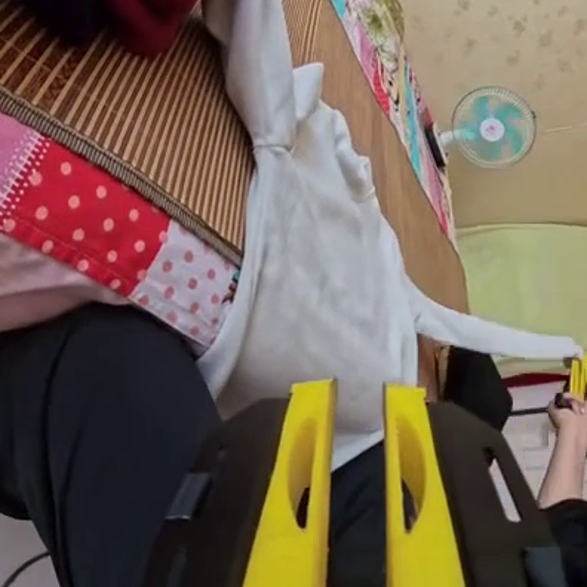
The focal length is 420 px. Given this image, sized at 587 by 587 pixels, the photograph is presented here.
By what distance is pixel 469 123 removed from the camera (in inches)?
72.76

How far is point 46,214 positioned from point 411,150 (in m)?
1.40

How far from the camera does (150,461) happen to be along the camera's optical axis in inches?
10.60

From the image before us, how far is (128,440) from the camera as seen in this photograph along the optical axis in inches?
10.76

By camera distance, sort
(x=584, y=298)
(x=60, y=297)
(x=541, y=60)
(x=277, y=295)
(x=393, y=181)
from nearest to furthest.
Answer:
(x=60, y=297) < (x=277, y=295) < (x=393, y=181) < (x=541, y=60) < (x=584, y=298)

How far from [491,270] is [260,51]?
8.930ft

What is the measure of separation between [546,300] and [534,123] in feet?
4.27

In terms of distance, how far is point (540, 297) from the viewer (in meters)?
2.52

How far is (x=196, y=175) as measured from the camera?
36.6cm

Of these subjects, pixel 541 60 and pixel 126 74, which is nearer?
pixel 126 74

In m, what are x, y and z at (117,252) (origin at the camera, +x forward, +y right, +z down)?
(0.298, -0.128, -0.033)

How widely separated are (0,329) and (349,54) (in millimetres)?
994

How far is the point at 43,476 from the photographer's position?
0.885 ft

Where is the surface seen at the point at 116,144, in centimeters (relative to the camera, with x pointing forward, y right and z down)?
(29.5, -13.1, -11.3)

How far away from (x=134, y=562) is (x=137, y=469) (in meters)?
0.06

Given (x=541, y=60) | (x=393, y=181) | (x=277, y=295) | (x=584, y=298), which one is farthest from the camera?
(x=584, y=298)

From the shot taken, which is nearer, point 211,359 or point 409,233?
point 211,359

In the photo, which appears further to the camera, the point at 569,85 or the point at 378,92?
the point at 569,85

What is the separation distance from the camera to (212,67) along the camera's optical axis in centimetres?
43.0

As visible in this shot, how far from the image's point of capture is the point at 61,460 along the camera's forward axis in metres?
0.27

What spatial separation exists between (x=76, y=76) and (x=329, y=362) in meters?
0.40

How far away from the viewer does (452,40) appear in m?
1.75

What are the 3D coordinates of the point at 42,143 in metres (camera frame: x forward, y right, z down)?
(0.247, -0.164, -0.104)
